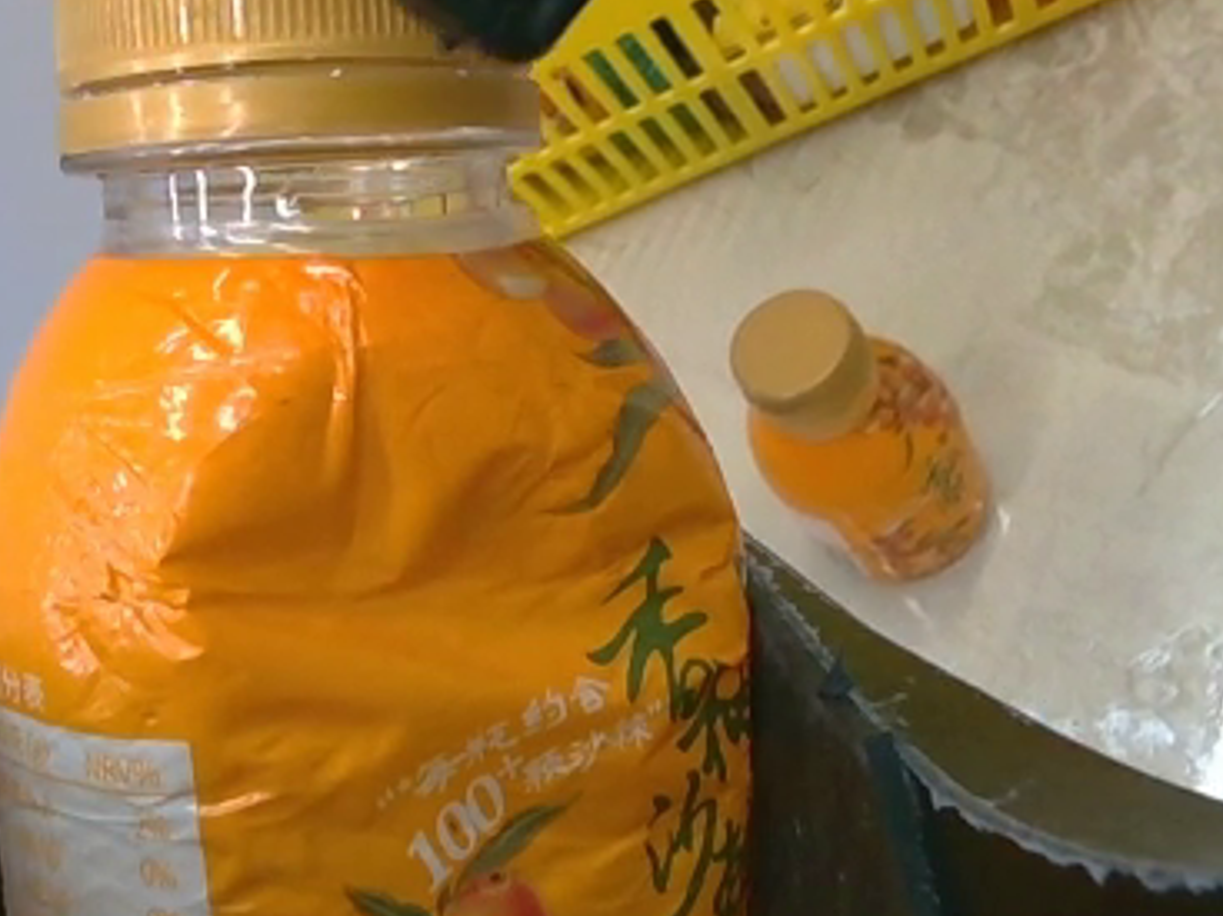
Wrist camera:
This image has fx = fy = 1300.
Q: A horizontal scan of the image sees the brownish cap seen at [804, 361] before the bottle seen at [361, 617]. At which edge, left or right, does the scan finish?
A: left
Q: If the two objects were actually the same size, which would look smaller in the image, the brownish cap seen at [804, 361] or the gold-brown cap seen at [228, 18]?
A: the brownish cap
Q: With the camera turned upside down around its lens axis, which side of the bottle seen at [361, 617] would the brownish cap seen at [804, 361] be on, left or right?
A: left
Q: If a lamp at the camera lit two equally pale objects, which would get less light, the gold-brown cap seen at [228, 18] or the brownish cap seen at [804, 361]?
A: the brownish cap
